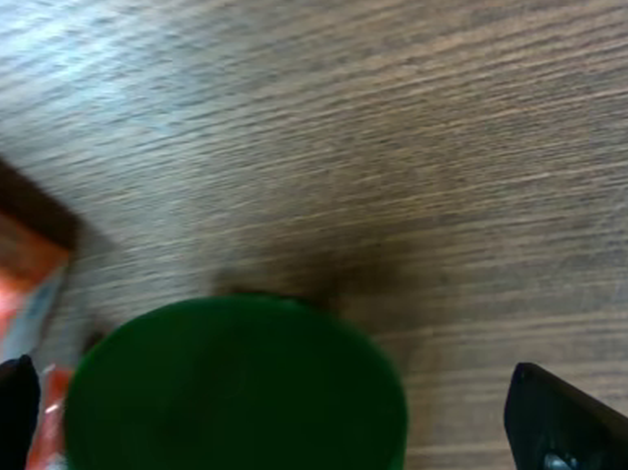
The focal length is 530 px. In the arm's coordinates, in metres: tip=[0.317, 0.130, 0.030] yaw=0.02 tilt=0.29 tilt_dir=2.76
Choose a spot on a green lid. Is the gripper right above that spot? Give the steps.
Green lid: at (235, 396)
Where the gripper would land: (270, 387)
Offset right in the image ≈ -0.007 m
Offset up in the image ≈ -0.004 m
Image right, in the arm's axes = (cos(yaw), sin(yaw)) = (cos(0.02), sin(0.02)) = (1.000, 0.020)
Image up, in the arm's axes = (-sin(yaw), cos(yaw)) = (-0.020, 1.000)
Move = offset right * image right + offset up * image up = -0.007 * (1.000, 0.020) + (-0.004) * (-0.020, 1.000) = (-0.007, -0.004) m
Goal = tip + move = (0.317, 0.130) + (-0.007, -0.004) = (0.310, 0.126) m
Distance to move = sqrt((-0.007)^2 + (-0.004)^2) = 0.008 m
Lined up (within 0.02 m)? 0.008 < 0.02, so yes
